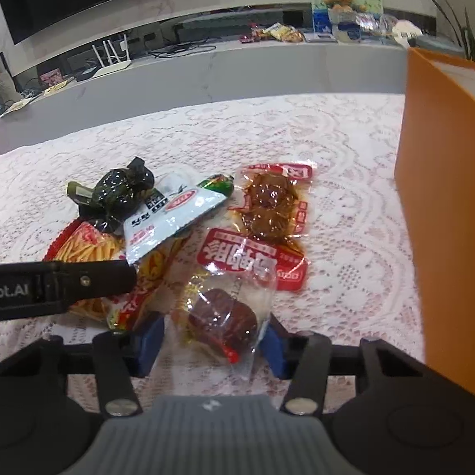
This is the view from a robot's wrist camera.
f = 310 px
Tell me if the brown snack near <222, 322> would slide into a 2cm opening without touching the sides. no
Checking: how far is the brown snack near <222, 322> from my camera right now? 13.4cm
